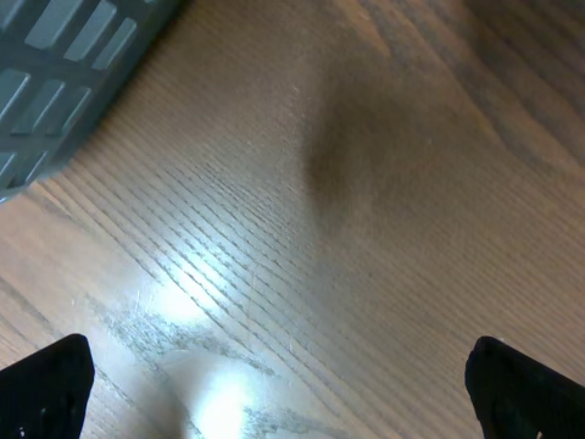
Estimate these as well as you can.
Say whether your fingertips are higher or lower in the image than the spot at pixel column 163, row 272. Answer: The fingertips are lower in the image.
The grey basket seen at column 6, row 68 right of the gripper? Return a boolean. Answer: false
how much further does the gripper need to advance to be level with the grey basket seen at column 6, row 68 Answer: That'd be 0.062 m.
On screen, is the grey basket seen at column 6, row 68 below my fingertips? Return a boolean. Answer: False.
